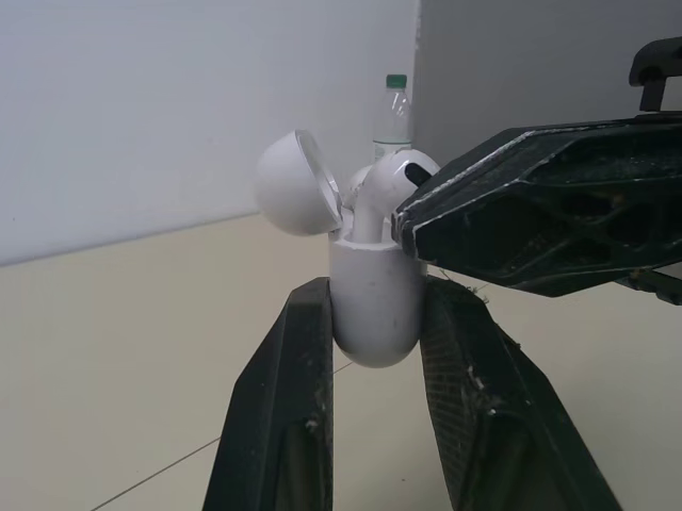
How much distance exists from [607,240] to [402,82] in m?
0.680

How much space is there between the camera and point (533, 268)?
0.071 meters

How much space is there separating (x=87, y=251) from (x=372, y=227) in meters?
0.560

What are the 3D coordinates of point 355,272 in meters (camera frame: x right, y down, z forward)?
(0.003, 0.003, 0.082)

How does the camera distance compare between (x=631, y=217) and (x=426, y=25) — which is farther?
(x=426, y=25)

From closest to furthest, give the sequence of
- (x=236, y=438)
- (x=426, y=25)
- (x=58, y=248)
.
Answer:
(x=236, y=438), (x=58, y=248), (x=426, y=25)

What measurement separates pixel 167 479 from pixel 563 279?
0.230 m

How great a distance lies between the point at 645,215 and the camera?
2.67 inches

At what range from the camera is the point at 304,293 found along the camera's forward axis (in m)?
0.085

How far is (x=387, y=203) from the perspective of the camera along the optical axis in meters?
0.079

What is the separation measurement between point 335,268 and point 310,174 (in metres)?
0.020

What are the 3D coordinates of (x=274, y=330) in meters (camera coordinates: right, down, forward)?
(-0.012, 0.013, 0.074)

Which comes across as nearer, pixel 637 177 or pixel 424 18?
pixel 637 177

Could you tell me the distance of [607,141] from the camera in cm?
6.6

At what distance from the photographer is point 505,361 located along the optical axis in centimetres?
6.5

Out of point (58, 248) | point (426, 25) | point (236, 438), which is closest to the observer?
point (236, 438)

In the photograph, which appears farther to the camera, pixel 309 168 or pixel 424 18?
pixel 424 18

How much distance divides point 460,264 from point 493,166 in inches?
0.72

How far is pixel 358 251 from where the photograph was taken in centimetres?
8.0

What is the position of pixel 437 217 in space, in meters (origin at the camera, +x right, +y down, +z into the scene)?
(0.015, -0.006, 0.067)

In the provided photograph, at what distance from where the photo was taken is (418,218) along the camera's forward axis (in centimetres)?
6.9

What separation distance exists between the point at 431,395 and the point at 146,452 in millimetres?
221

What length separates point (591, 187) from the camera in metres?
0.066
